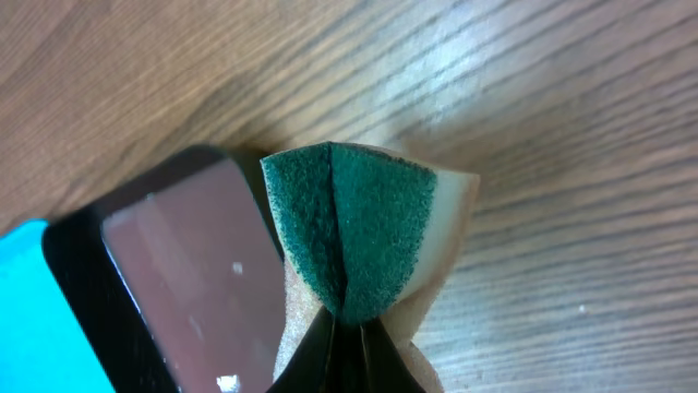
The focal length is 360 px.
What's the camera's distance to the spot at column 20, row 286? 13 inches
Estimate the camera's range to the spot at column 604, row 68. 6 inches
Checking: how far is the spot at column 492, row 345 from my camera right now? 8 inches
